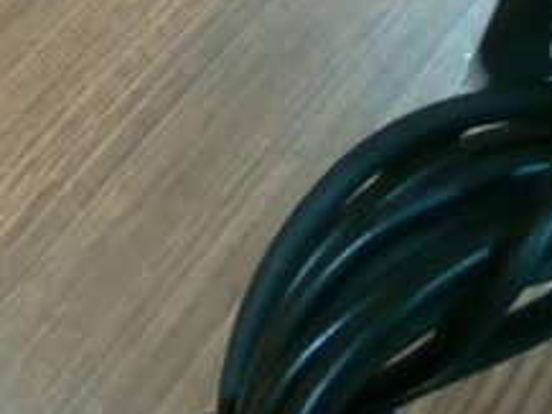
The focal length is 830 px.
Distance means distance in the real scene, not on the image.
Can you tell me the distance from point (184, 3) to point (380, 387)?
0.25m

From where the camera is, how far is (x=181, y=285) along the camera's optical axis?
0.29 m

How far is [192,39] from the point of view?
0.32 m

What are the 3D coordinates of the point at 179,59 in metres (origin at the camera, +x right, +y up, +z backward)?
(-0.037, 0.057, -0.315)

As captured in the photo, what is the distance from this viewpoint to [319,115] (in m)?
0.32

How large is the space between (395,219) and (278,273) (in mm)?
15

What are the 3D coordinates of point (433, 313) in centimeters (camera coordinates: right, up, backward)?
(1.7, -1.2, -9.2)

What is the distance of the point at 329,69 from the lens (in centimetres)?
32.4

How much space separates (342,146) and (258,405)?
231mm

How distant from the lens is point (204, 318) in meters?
0.29

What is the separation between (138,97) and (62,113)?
2.9cm

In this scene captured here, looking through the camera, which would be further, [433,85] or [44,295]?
[433,85]

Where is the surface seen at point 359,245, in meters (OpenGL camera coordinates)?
(0.009, -0.004, -0.094)

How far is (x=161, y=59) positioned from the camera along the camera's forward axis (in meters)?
0.31

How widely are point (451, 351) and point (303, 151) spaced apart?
0.22m

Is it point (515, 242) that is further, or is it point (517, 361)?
point (517, 361)

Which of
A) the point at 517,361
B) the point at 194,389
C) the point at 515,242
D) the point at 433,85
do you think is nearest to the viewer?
the point at 515,242

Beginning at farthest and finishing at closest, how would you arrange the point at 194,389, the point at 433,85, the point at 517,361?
1. the point at 433,85
2. the point at 517,361
3. the point at 194,389

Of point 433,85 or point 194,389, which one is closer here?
point 194,389

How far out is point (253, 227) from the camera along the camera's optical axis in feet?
0.99

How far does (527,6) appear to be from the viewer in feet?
0.41

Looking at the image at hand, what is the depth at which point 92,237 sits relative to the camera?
0.29 m

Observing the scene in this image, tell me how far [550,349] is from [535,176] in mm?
234
